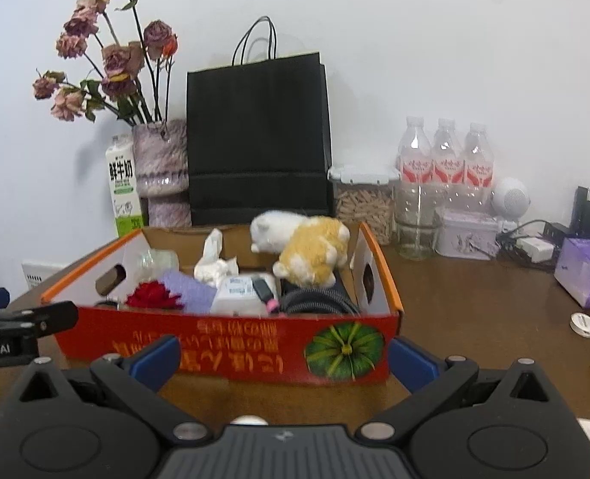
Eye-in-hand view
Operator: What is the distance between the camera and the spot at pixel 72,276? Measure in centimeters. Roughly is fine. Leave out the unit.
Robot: 29
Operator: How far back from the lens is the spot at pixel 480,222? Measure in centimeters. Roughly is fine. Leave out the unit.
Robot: 46
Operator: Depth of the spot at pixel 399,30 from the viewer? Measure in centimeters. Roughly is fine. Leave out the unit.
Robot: 50
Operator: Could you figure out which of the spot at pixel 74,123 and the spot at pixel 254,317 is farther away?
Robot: spot at pixel 74,123
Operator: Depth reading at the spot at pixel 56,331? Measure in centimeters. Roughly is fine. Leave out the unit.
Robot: 15
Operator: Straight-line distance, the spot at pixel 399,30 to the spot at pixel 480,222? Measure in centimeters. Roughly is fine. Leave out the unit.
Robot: 39
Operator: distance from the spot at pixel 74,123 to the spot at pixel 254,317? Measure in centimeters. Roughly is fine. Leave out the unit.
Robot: 88
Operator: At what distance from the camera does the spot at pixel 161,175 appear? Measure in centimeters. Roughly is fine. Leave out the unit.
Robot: 57
